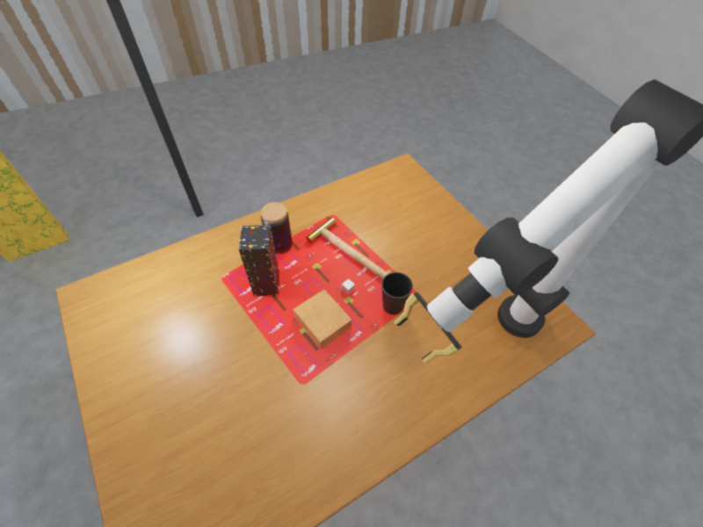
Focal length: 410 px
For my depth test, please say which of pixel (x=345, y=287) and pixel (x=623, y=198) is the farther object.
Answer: Pixel (x=345, y=287).
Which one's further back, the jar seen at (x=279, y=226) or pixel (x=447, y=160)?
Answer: Pixel (x=447, y=160).
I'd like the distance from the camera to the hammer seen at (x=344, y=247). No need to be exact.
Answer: 124 centimeters.
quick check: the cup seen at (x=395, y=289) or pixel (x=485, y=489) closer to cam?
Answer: The cup seen at (x=395, y=289).
